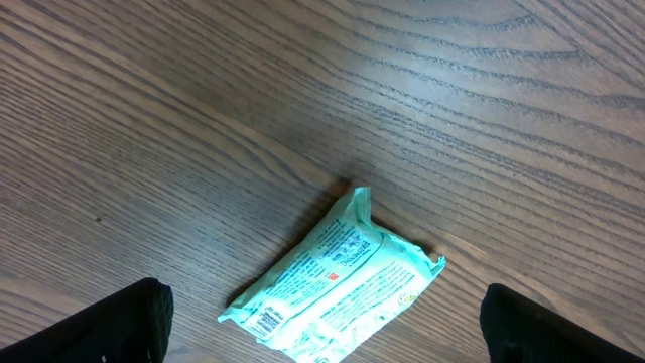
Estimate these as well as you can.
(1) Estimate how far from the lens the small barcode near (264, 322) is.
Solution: around 199 mm
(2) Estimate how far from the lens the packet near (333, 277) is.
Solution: around 182 mm
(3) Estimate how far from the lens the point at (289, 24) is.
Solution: around 166 mm
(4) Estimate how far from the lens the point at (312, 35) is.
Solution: around 168 mm
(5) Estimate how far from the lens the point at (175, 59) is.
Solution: around 171 mm
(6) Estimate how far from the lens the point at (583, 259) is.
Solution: around 209 mm
